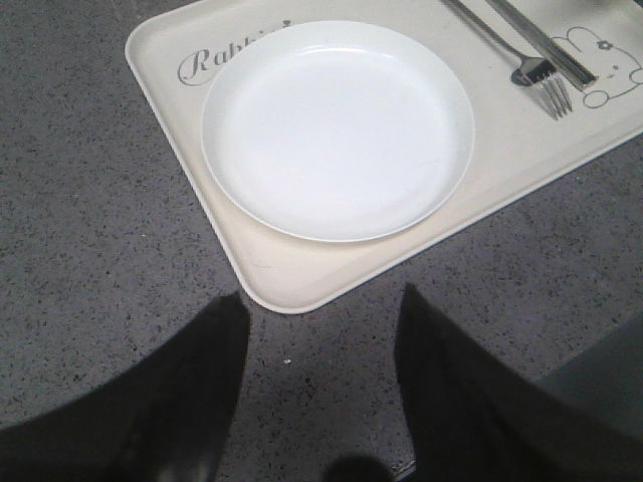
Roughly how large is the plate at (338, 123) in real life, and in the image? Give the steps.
Real size ≈ 18.4 cm
Opposite edges: (201, 131), (473, 131)
Size in pixels = 473 - 201 = 272 px
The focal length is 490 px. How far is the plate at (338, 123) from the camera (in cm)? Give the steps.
Depth = focal length · real size / size in pixels = 490 · 18.4 / 272 = 33.1 cm
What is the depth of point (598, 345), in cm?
28.6
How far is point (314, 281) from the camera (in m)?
0.302
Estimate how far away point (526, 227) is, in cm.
32.1
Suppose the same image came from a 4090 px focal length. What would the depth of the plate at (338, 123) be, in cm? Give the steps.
Depth = focal length · real size / size in pixels = 4090 · 18.4 / 272 = 276.7 cm
